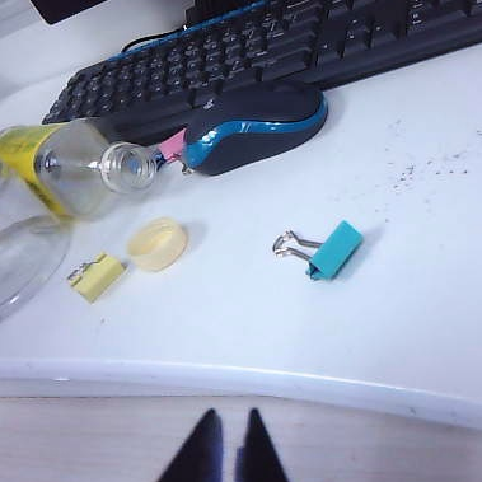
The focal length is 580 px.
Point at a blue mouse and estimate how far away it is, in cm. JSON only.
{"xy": [256, 122], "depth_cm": 34.3}
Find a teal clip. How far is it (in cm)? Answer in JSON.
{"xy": [332, 253], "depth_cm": 24.6}
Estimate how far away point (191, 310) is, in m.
0.277
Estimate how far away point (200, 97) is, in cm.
42.6
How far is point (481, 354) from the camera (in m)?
0.193
